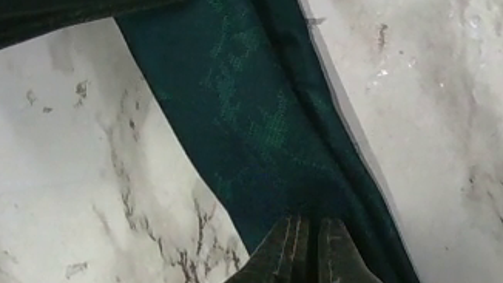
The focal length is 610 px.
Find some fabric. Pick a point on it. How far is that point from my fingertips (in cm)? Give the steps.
Where the fingertips would meet: at (314, 232), depth: about 14.9 cm
Fabric: at (229, 62), depth: about 15.2 cm
Ahead = object depth - fingertip depth = 15.2 - 14.9 = 0.3 cm
Right of the fingertips: about -2.2 cm
Down from the fingertips: about -4.2 cm
Total distance = sqrt(ahead^2 + right^2 + down^2) = sqrt(0.3^2 + (-2.2)^2 + (-4.2)^2) = 4.8 cm
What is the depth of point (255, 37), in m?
0.149
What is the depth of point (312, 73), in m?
0.152
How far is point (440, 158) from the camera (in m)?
0.145
